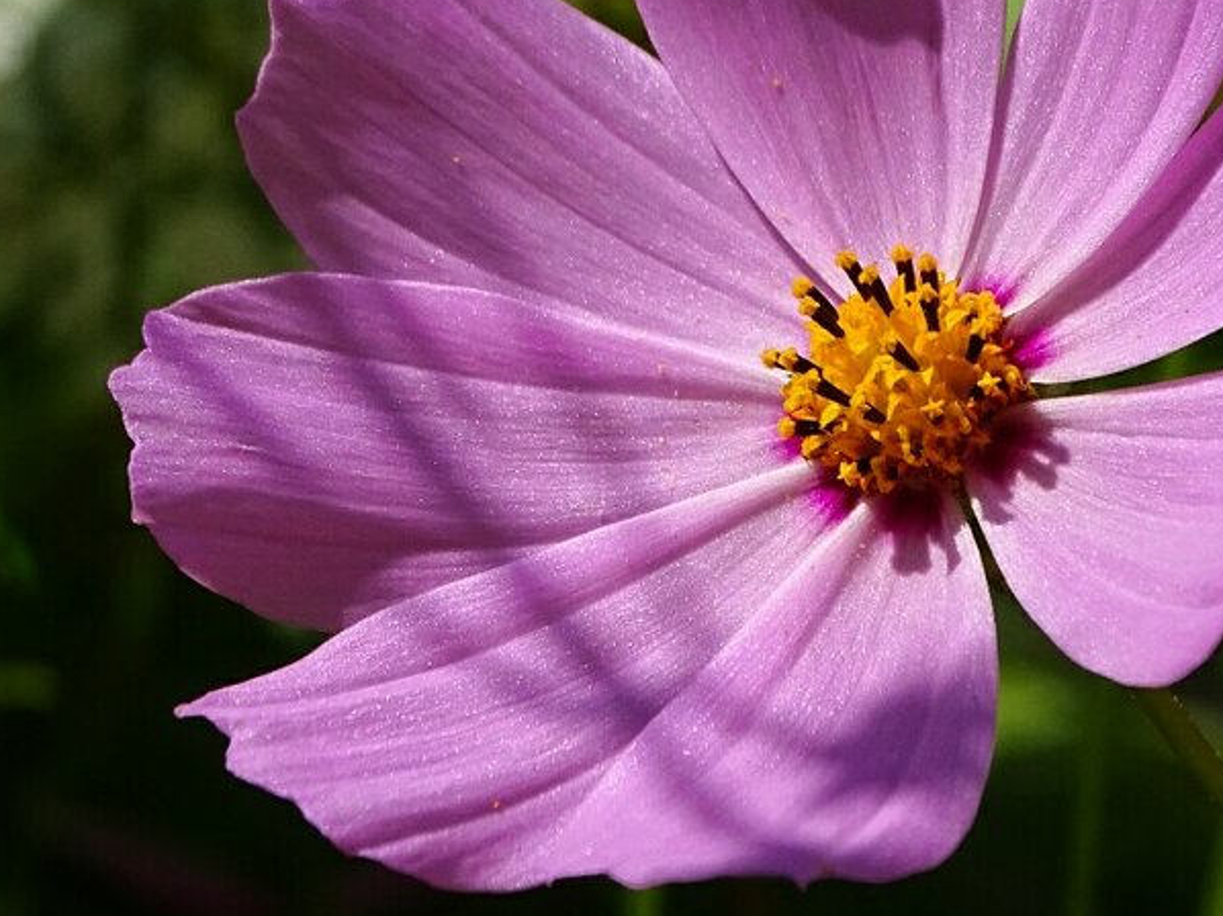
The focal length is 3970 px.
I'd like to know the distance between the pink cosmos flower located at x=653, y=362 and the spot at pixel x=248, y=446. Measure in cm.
Around 2.6 centimeters
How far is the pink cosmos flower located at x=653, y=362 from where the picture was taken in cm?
Around 20.7 centimeters
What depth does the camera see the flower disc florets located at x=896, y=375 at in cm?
Around 20.3 centimeters
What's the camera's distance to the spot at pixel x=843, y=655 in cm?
Around 18.8 centimeters
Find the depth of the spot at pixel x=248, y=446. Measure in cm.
Around 18.9 centimeters
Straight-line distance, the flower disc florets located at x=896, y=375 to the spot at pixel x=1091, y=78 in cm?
Around 1.9 centimeters
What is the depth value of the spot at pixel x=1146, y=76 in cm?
Around 18.9 centimeters
